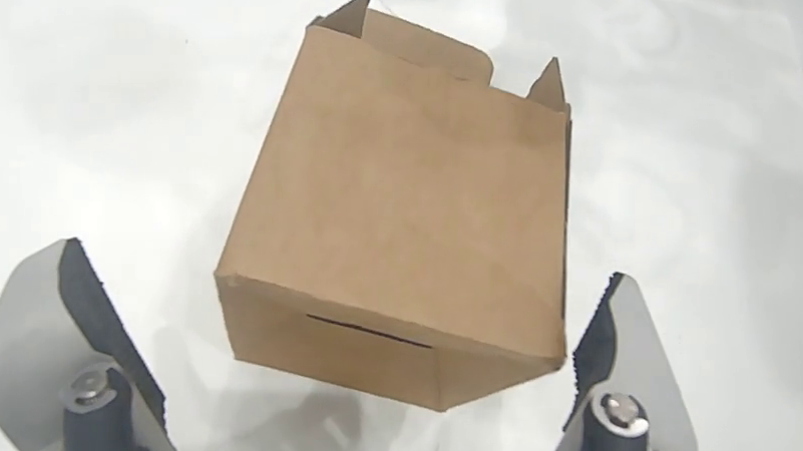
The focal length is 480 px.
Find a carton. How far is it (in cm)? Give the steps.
Pixel: (406, 199)
Edges: (257, 160), (565, 267)
Span in pixels = √((565 - 257)² + (267 - 160)²) = 326 px
Actual span ≈ 8.1 cm
Depth = focal length · actual span / span in pixels = 480 · 8.1 / 326 = 11.9 cm
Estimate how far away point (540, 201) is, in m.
0.125
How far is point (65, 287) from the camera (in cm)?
8.6
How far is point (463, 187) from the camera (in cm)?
12.4
